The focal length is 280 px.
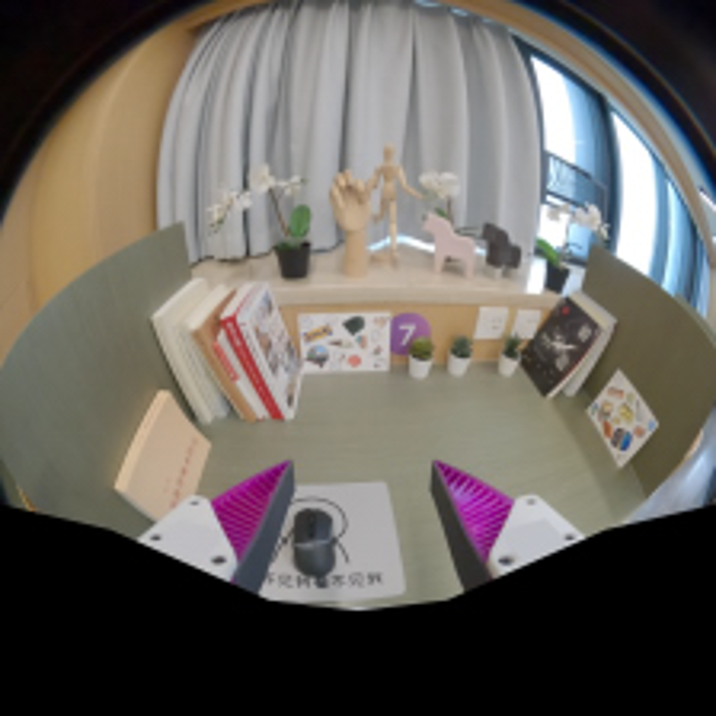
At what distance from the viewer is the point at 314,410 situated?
22.64 inches

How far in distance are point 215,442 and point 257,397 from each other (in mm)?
131

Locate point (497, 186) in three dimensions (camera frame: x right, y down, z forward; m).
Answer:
(0.486, -0.597, 0.754)

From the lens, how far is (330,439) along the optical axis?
1.684 ft

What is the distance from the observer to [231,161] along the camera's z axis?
22.53 inches

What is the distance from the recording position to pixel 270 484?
127 millimetres

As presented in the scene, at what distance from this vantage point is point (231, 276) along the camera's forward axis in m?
0.687

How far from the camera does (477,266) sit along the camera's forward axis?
2.421ft

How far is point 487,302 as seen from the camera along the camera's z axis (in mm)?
616

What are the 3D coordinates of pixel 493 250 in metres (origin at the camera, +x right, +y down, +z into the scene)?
(0.351, -0.276, 0.628)

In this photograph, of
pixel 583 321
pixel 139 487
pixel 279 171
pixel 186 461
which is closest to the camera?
pixel 139 487

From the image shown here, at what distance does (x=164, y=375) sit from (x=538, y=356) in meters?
0.872

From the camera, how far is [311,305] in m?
0.601

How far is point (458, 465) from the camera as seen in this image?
0.458 m

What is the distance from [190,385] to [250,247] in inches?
20.23

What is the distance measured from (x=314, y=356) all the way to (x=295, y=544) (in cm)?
43.2

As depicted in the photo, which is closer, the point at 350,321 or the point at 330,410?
the point at 330,410

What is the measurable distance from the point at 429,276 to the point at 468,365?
0.254 meters

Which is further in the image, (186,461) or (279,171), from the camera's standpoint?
(279,171)

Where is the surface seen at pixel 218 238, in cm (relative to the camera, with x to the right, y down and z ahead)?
(-43.0, -36.7, 72.8)

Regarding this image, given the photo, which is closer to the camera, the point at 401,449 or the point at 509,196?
the point at 401,449

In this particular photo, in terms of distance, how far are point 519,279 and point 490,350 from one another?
23.2 centimetres

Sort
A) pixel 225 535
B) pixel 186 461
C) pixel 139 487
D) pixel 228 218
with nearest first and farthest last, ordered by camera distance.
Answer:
1. pixel 225 535
2. pixel 139 487
3. pixel 186 461
4. pixel 228 218
